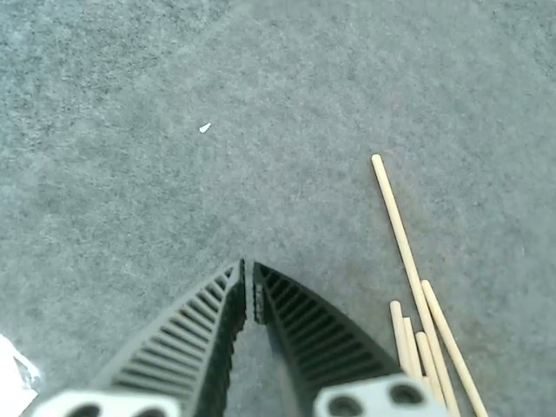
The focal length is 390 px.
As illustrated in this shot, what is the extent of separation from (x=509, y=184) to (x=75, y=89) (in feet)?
0.898

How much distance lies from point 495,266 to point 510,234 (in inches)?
1.06

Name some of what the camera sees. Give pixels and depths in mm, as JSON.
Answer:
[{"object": "tiny white fleck", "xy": [204, 128], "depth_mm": 215}, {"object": "loose chopsticks", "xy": [408, 252], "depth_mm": 229}]

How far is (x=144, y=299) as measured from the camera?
0.185 metres

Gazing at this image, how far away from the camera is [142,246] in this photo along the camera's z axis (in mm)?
191

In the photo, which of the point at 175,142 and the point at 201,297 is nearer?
the point at 201,297

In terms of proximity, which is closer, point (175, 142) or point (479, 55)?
point (175, 142)

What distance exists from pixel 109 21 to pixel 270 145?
4.34 inches

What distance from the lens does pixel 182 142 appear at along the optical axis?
0.688 ft

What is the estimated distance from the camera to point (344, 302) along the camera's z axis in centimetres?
21.3

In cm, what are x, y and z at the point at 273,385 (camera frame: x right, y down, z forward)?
(-0.2, 8.6, 19.2)

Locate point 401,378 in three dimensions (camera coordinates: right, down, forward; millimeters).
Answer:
(25, 33, 78)

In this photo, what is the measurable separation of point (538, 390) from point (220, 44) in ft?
0.920

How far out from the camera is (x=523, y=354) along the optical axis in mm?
238

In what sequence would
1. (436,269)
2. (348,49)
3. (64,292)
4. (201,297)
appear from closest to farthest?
(201,297)
(64,292)
(436,269)
(348,49)

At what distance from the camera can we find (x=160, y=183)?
201 mm

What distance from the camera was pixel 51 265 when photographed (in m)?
0.178

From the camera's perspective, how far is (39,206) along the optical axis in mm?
182
